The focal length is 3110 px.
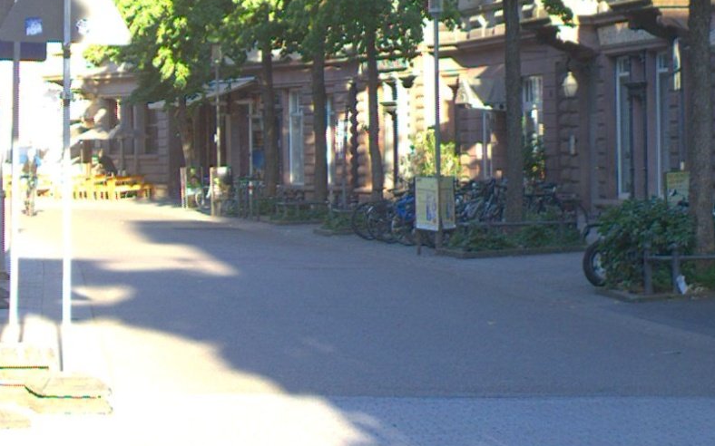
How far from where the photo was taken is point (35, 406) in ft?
62.0

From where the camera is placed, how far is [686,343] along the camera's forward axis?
1065 inches

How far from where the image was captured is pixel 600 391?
2137cm

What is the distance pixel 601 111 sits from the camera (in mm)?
67604

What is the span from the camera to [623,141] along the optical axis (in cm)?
6538

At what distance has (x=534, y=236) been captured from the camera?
49.4m

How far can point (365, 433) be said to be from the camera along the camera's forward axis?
17851 mm

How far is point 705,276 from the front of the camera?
35.4 metres

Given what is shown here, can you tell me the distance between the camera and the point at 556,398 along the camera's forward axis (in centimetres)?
2083
